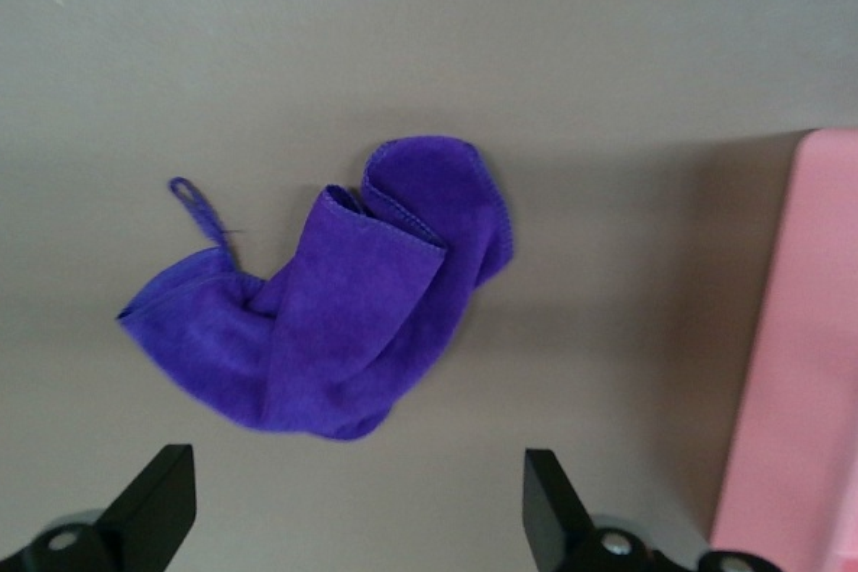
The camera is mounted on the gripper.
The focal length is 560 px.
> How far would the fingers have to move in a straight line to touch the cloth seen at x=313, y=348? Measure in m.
That's about 0.148 m.
